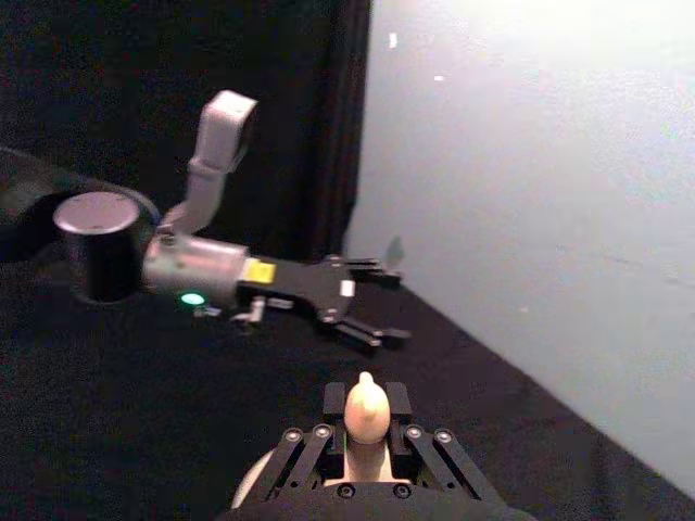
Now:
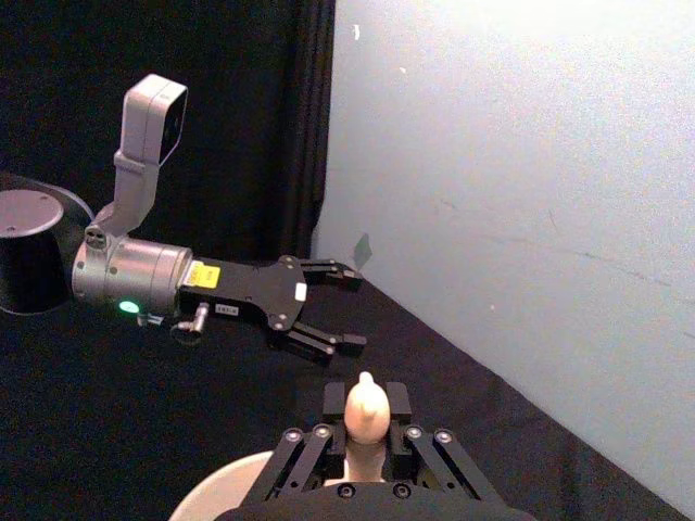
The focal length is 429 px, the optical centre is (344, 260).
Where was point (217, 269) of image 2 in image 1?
[271, 266]
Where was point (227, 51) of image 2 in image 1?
[267, 59]
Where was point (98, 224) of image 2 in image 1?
[169, 223]
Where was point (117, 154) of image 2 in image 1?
[192, 161]
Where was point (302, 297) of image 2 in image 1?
[349, 294]
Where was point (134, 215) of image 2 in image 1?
[202, 216]
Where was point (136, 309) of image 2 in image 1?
[200, 301]
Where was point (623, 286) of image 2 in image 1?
[653, 289]
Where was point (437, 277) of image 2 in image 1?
[468, 278]
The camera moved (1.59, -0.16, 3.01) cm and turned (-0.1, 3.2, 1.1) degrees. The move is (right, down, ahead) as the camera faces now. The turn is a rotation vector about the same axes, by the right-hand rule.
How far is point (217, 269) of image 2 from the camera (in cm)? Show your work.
In image 1: (271, 266)
Lens distortion: small
With the camera's turn undone = (271, 266) rotated by (0.1, -3.2, -1.1) degrees = (246, 267)
Parallax in x = 246 − 217 = 29 px
Pixels from centre = 246 − 344 = -98 px
Depth = (focal length × move right − pixels from centre × move ahead) / parallax = (429 × 1.59 − (-98) × 3.01) / 29 = (682.11 − (-294.98)) / 29 = 977.09 / 29 = 33.7 cm
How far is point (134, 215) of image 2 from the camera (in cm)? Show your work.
In image 1: (202, 216)
Lens distortion: small
With the camera's turn undone = (202, 216) rotated by (0.1, -3.2, -1.1) degrees = (174, 217)
Parallax in x = 174 − 134 = 40 px
Pixels from centre = 174 − 344 = -170 px
Depth = (focal length × move right − pixels from centre × move ahead) / parallax = (429 × 1.59 − (-170) × 3.01) / 40 = (682.11 − (-511.7)) / 40 = 1193.81 / 40 = 29.8 cm
